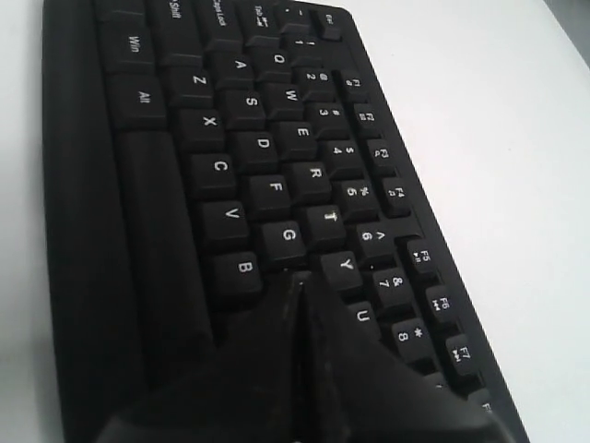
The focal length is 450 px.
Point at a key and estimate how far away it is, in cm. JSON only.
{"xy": [135, 99], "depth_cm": 15.8}
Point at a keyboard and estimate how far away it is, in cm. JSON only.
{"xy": [224, 149], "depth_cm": 16.8}
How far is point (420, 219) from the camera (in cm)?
19.2
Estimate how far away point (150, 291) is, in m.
0.133
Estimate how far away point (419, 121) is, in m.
0.258
